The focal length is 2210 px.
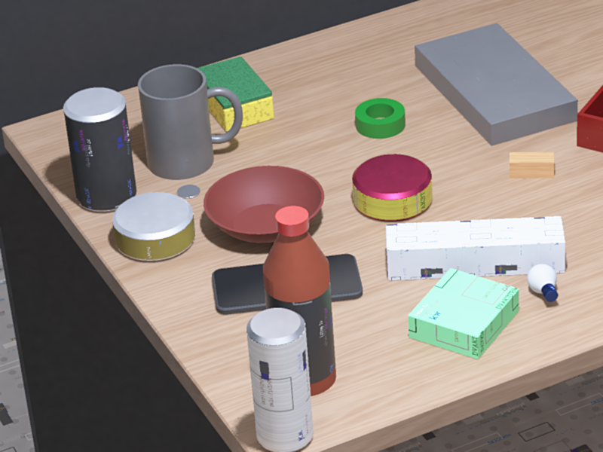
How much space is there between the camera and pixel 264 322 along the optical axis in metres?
1.986

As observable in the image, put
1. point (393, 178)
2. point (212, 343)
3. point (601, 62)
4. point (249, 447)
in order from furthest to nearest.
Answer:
point (601, 62)
point (393, 178)
point (212, 343)
point (249, 447)

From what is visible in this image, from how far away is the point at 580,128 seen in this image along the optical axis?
2420 mm

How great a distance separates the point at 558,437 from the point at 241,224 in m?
0.917

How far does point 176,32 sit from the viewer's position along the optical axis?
8.653ft

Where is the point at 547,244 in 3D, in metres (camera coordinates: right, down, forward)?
(0.247, 0.019, 2.224)

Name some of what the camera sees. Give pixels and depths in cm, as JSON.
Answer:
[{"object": "can", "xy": [154, 227], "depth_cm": 229.6}]

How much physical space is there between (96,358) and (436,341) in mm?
785

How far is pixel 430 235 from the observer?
88.41 inches

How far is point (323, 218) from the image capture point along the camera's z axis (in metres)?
2.352

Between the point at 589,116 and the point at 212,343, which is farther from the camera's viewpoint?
the point at 589,116

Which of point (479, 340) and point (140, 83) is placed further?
point (140, 83)

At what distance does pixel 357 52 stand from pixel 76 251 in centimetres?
43.1

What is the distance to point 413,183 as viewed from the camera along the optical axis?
7.652ft

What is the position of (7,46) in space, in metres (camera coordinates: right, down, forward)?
(-0.338, -0.206, 2.541)

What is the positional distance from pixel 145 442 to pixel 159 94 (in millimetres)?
662

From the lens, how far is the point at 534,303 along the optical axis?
2206 millimetres

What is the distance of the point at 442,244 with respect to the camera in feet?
7.321
